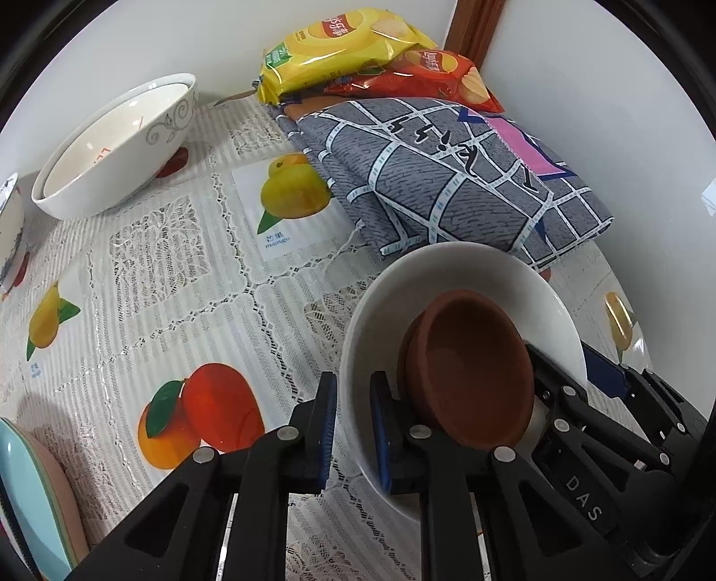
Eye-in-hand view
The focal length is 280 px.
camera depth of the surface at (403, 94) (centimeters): 23.0
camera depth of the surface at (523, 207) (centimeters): 17.4
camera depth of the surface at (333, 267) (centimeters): 16.7
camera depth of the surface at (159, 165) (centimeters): 16.1
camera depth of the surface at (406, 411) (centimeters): 8.9
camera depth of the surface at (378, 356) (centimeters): 11.3
